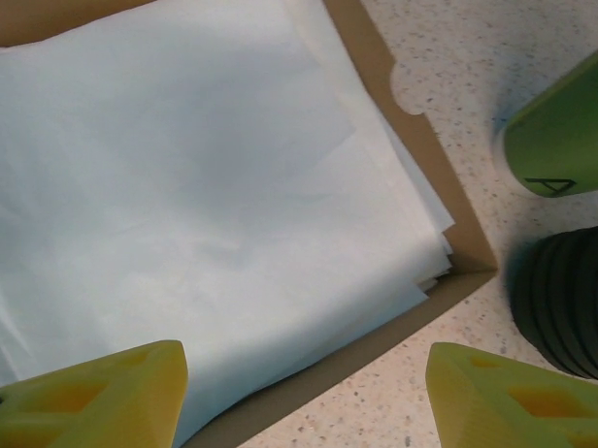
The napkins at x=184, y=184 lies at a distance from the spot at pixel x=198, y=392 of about 0.101 m.
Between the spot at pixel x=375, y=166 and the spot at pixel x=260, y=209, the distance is 0.072 m.
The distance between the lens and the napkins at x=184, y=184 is 0.192 m.
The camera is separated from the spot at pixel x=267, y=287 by 0.194 m.
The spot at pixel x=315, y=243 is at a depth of 0.203 m.
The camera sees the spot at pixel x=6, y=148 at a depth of 0.167 m.
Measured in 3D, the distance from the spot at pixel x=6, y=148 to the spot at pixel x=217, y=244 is 0.103 m.
